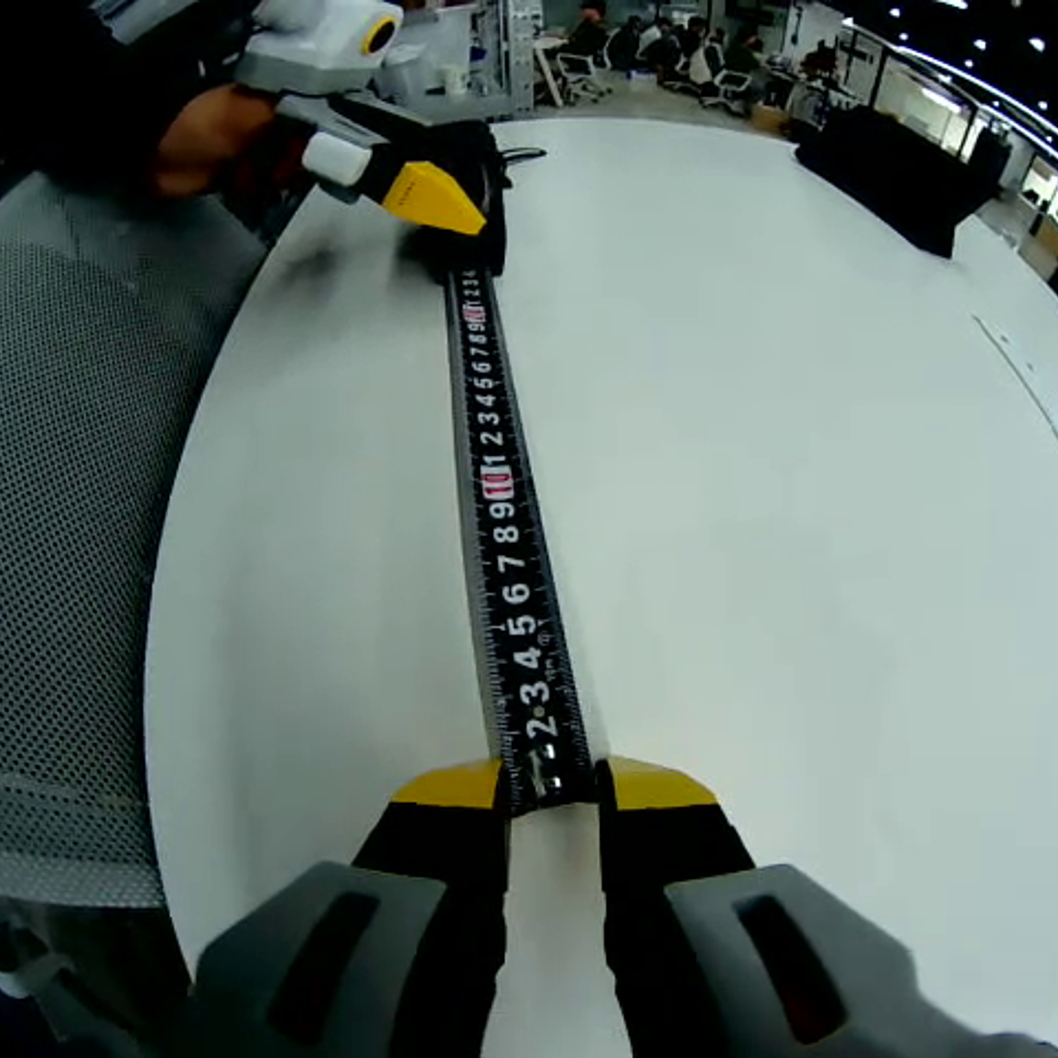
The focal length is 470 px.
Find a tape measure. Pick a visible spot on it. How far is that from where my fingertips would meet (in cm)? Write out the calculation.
Where the fingertips would meet: at (552, 755), depth ≈ 12.5 cm
Tape measure: at (519, 640), depth ≈ 12.9 cm
Ahead = object depth − fingertip depth = 12.9 − 12.5 = 0.4 cm
Right of the fingertips ≈ -0.9 cm
Down from the fingertips ≈ -3.4 cm
Straight-line distance = √(ahead² + right² + down²) = √(0.4² + (-0.9)² + (-3.4)²) = 3.5 cm
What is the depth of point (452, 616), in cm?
14.7
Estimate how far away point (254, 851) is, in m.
0.110
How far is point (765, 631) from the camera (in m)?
0.141
